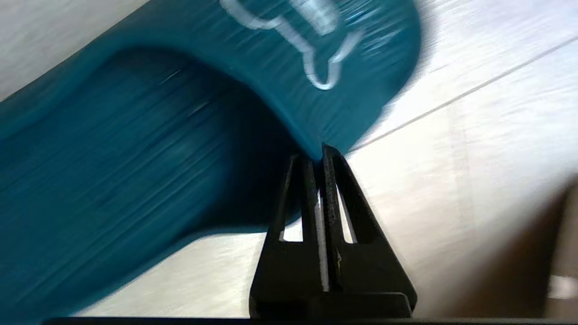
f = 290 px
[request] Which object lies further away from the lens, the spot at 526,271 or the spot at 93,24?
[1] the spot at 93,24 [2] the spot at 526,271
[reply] 2
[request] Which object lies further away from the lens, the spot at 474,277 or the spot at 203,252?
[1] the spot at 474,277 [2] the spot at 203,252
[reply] 1
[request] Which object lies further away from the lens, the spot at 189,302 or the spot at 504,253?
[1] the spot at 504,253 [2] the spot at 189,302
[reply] 1
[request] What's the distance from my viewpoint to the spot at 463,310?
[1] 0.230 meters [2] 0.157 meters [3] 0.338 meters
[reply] 3
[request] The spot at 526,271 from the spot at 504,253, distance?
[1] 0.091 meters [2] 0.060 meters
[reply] 2
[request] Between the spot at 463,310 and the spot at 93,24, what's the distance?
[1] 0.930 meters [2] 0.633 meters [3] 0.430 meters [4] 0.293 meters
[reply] 3
